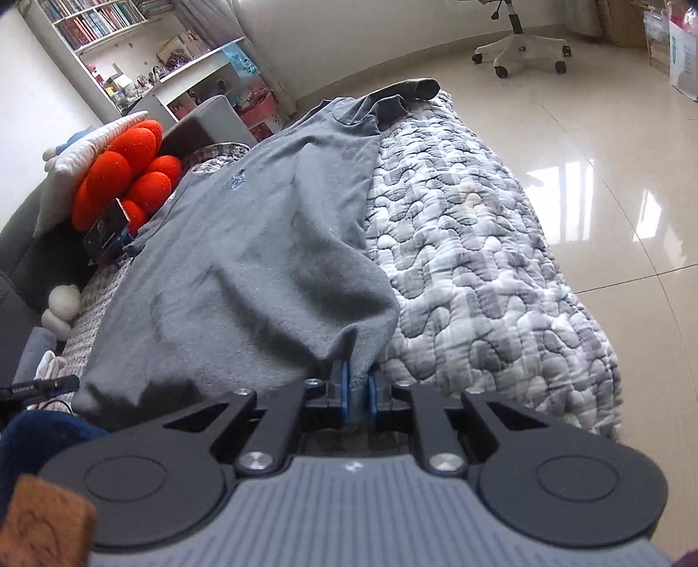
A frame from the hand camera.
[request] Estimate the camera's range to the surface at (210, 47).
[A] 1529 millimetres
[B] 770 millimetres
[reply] [A] 1529 millimetres
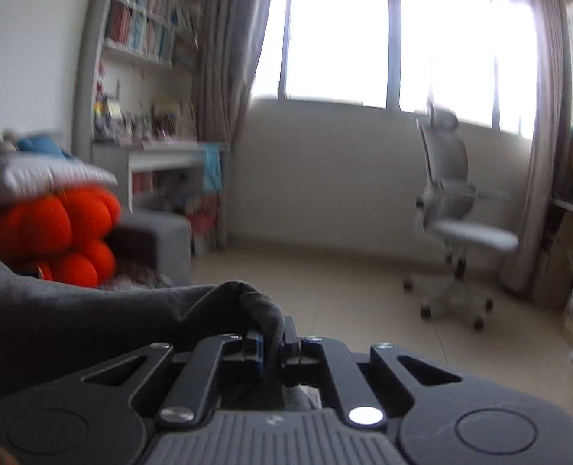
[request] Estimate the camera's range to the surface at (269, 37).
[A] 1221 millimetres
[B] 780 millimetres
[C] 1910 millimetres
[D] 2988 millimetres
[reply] [C] 1910 millimetres
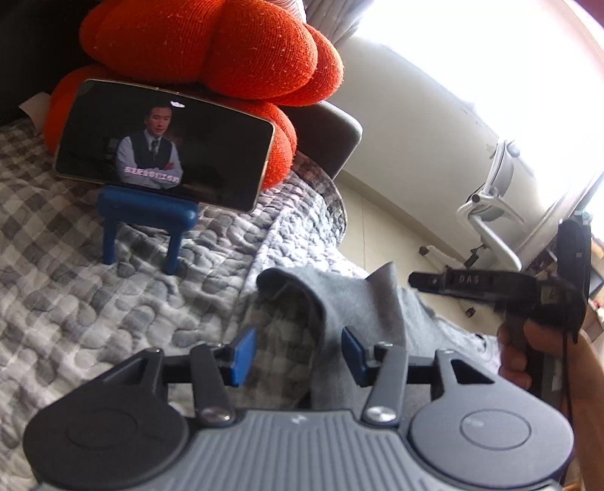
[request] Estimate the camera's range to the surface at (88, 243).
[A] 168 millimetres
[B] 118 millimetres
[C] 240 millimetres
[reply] [A] 168 millimetres
